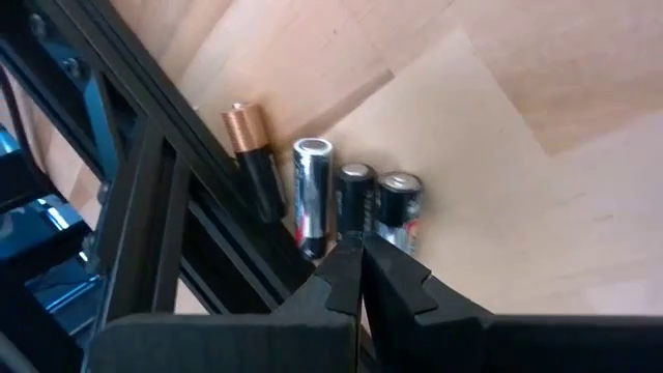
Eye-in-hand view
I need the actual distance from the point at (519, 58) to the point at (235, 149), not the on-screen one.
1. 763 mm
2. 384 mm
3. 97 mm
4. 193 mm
3

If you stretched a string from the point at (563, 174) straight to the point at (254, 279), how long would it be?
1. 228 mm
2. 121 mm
2

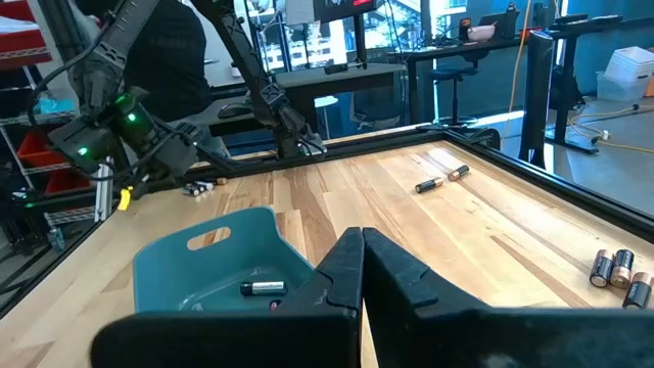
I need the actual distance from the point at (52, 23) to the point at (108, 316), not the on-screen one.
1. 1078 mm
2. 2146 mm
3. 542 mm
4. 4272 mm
3

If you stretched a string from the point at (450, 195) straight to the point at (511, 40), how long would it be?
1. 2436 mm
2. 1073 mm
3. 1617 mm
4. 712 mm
1

